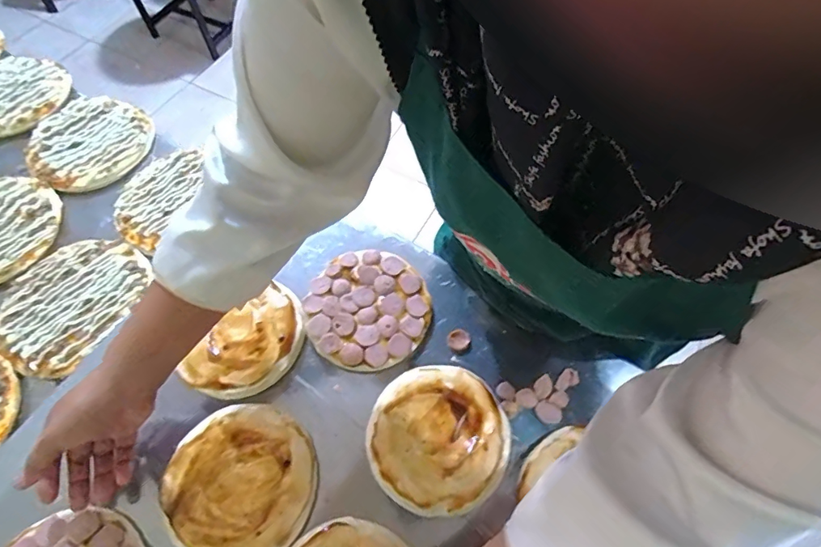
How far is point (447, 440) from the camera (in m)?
0.476
